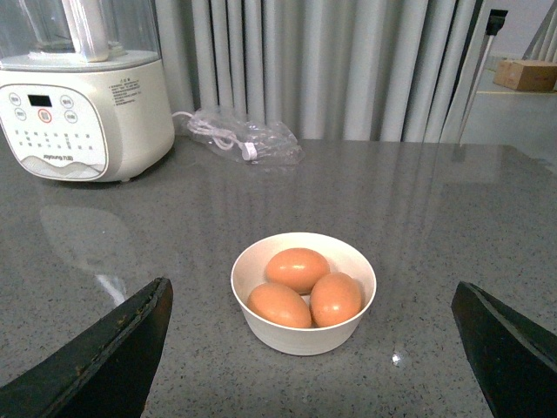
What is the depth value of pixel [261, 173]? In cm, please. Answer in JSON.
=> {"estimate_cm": 58.1}
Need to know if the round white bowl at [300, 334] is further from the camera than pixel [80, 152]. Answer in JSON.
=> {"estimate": false}
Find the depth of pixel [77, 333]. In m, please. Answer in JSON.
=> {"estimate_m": 0.291}
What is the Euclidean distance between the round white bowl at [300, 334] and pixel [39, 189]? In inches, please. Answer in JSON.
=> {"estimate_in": 18.9}
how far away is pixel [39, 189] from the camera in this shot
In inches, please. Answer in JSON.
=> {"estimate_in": 20.5}
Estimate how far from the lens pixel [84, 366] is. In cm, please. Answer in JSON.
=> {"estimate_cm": 6.4}
